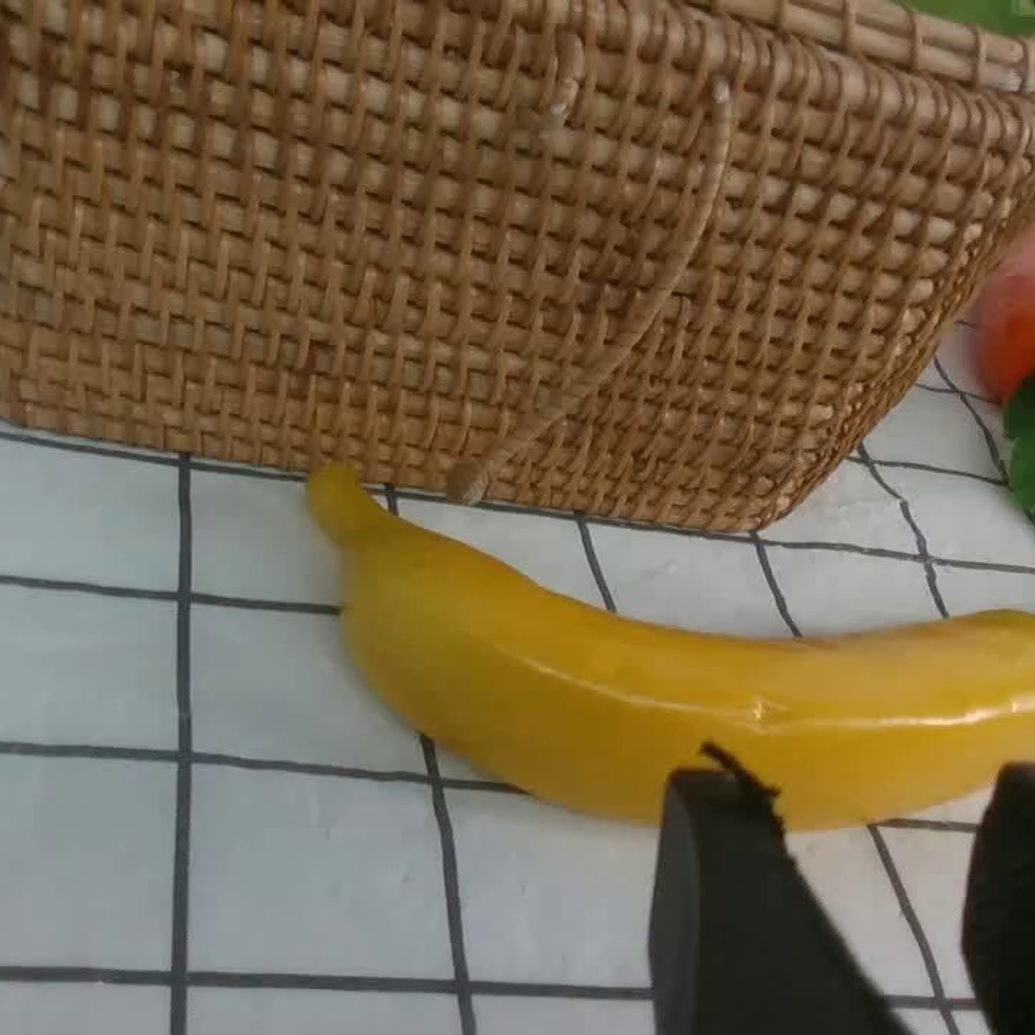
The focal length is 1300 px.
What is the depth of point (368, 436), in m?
0.278
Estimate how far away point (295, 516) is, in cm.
28.6
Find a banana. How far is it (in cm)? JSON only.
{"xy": [699, 705], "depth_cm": 22.8}
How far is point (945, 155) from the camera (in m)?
0.233
